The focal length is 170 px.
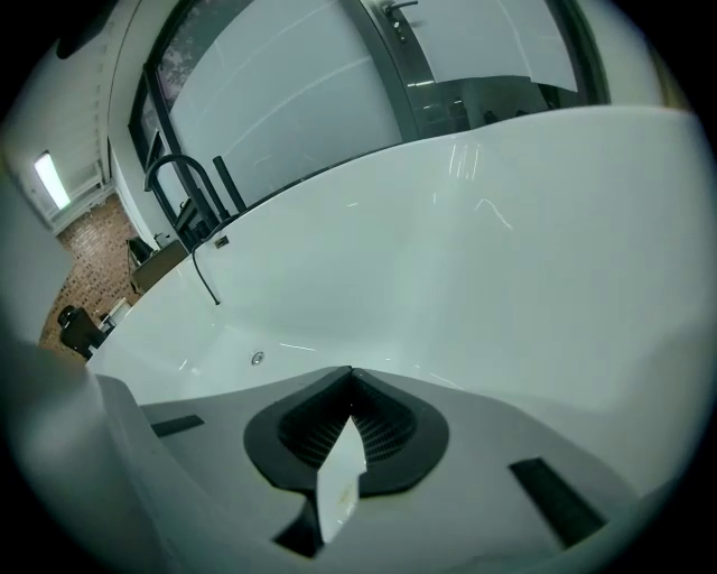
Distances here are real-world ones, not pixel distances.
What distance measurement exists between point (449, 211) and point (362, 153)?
0.60 meters

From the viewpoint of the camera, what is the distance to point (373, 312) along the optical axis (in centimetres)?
38.1

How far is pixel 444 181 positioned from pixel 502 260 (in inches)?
5.89

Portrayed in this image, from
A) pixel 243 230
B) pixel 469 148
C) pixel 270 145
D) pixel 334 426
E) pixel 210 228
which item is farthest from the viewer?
pixel 270 145

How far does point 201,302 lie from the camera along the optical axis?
71.3cm

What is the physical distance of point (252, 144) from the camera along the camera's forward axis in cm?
66.6

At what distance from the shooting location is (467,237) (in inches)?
8.78

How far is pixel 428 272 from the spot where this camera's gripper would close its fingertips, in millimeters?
238

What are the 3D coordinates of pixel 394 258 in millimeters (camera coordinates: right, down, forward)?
(67, -50, 298)

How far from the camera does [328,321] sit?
17.60 inches

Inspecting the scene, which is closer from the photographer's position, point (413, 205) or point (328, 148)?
point (413, 205)

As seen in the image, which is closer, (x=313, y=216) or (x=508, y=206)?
(x=508, y=206)

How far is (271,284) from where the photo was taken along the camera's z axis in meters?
0.46

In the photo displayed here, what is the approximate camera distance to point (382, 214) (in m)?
0.26

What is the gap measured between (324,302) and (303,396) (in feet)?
1.16

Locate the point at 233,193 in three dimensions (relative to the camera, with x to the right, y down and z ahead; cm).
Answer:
(-34.7, -26.0, 37.7)

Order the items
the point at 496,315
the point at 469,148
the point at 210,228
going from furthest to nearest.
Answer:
the point at 210,228 → the point at 496,315 → the point at 469,148

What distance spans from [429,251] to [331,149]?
69.3cm

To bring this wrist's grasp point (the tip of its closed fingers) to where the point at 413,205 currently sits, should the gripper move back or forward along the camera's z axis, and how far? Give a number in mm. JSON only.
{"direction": "forward", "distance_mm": 134}

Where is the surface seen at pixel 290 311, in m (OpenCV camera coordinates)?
(-0.200, 0.075, 0.484)

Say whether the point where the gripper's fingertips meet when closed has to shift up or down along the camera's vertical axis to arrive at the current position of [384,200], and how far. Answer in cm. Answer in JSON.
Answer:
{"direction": "up", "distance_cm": 18.9}

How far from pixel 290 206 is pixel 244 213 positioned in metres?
0.17

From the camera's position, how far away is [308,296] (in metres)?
0.42

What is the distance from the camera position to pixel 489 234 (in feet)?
0.68

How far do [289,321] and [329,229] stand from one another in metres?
0.34

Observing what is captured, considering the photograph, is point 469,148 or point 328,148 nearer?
point 469,148

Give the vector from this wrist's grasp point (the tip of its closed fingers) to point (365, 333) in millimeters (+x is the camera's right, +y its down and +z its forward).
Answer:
(28, 69, 320)
